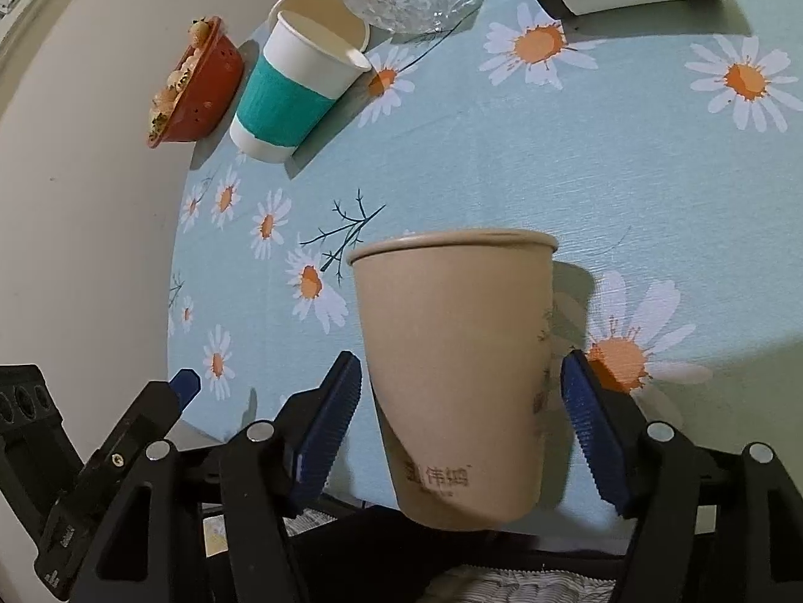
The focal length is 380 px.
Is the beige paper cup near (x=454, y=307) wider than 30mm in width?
Yes.

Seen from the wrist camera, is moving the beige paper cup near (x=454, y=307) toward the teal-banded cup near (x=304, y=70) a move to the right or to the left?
left

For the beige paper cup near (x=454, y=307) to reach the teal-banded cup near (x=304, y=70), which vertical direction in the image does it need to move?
up

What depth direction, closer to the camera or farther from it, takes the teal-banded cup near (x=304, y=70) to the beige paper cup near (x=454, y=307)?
closer

